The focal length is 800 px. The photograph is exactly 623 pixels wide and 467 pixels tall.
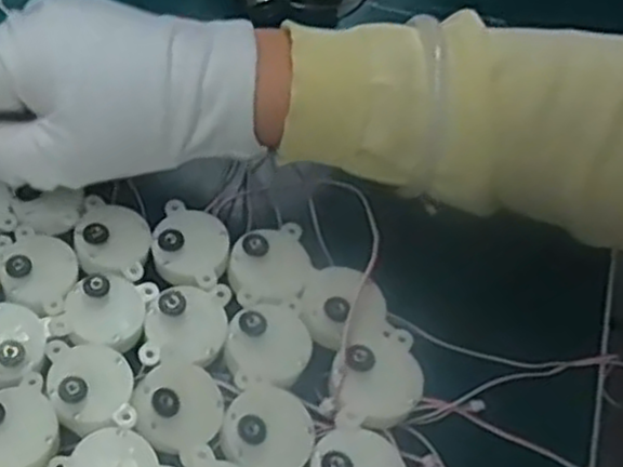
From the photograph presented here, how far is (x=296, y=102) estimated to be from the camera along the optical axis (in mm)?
307

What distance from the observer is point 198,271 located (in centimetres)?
32.6

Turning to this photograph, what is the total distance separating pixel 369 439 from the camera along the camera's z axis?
303 mm

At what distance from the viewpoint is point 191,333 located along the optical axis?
309 millimetres

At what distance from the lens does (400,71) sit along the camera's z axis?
0.31 metres

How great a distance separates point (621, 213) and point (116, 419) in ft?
0.66

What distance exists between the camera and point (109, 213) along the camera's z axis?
1.091 feet

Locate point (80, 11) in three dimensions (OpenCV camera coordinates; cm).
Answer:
(-8.9, -8.8, 30.4)

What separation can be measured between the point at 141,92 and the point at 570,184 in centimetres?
16.2

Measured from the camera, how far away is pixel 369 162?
0.33 meters

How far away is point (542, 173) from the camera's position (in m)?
0.33

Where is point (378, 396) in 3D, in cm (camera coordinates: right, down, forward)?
(2.2, 6.0, 31.3)

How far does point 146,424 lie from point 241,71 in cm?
13.5

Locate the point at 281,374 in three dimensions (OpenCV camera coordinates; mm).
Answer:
(-12, 53, 309)

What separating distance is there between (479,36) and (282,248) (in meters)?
0.11

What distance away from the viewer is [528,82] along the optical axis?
31.1 centimetres

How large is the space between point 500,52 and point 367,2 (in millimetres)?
171

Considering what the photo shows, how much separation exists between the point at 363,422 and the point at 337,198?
10.6cm
